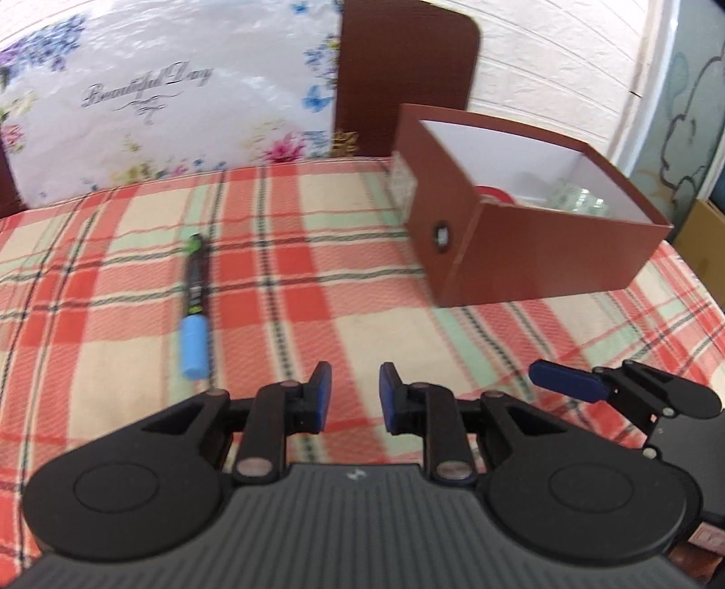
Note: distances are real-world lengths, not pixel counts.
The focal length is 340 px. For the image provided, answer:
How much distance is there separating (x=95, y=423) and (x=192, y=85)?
0.337 m

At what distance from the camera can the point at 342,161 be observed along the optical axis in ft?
1.275

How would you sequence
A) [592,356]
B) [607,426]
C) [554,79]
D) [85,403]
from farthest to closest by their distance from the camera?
[554,79]
[592,356]
[607,426]
[85,403]

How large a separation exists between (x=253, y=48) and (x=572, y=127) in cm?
56.1

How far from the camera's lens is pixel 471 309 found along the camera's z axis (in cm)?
25.1

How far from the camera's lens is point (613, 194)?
0.998ft

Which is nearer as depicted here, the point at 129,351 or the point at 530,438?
the point at 530,438

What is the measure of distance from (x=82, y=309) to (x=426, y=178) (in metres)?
0.288

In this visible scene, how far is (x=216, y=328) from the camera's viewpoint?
20.9 cm

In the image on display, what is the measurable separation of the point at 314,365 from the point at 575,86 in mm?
628

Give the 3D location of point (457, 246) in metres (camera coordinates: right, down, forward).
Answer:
(0.068, -0.031, 0.213)

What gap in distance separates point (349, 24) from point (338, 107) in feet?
0.353

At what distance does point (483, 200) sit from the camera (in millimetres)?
181

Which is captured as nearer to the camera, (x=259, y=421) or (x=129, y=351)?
(x=259, y=421)

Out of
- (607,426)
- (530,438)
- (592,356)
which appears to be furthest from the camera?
(592,356)

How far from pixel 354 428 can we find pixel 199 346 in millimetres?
100

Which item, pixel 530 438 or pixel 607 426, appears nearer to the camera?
pixel 530 438

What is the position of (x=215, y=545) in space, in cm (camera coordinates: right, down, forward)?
(-2.2, 4.0, 4.0)

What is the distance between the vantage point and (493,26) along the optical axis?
1.097ft

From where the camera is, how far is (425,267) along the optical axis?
10.59 inches

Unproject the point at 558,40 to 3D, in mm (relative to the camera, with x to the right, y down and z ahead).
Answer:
(333, -411, 356)

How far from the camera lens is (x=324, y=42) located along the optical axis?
0.303 metres

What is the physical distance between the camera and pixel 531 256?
21.9 cm
